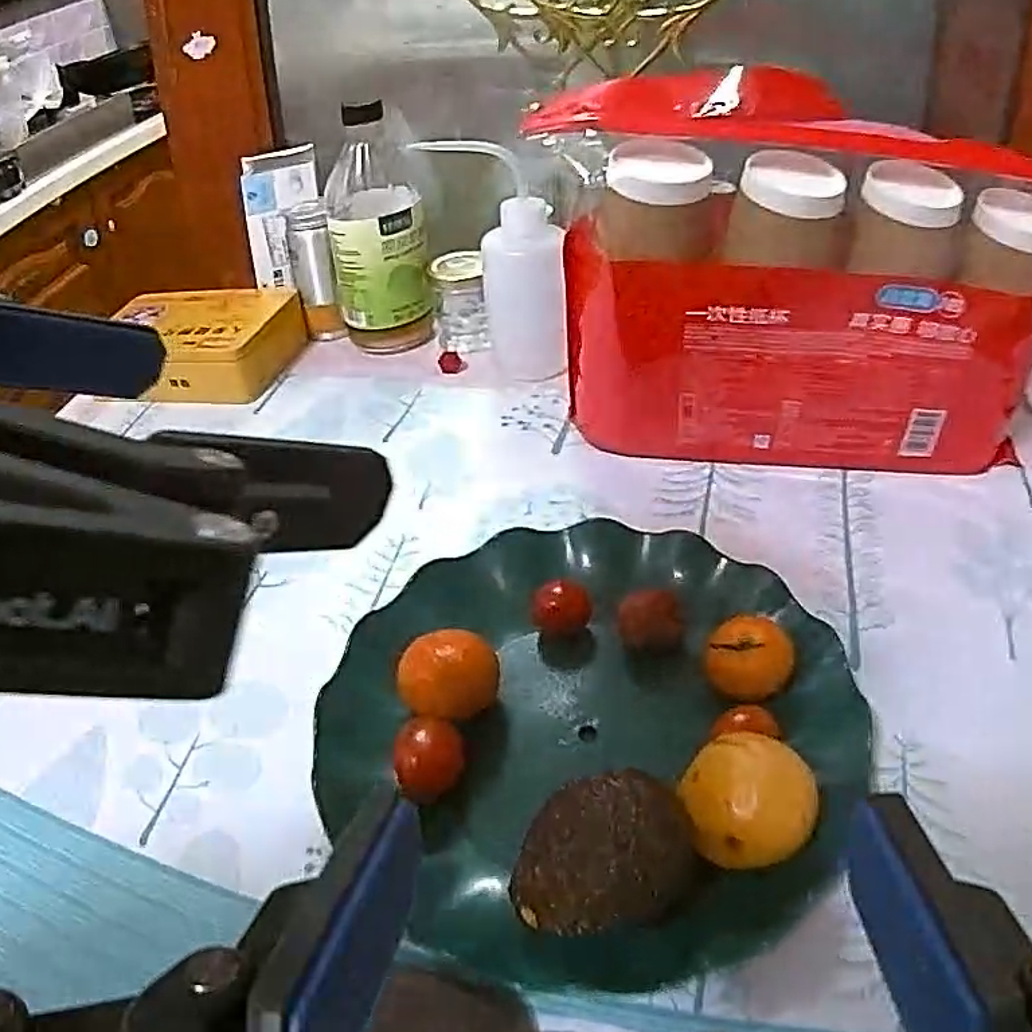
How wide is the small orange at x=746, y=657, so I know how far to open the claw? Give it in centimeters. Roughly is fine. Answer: Just about 4 cm.
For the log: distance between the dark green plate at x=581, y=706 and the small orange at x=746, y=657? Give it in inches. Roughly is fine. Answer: ~3 in
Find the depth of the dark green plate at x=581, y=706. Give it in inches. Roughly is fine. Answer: About 15 in.
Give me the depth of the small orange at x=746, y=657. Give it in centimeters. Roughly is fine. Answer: 36 cm.
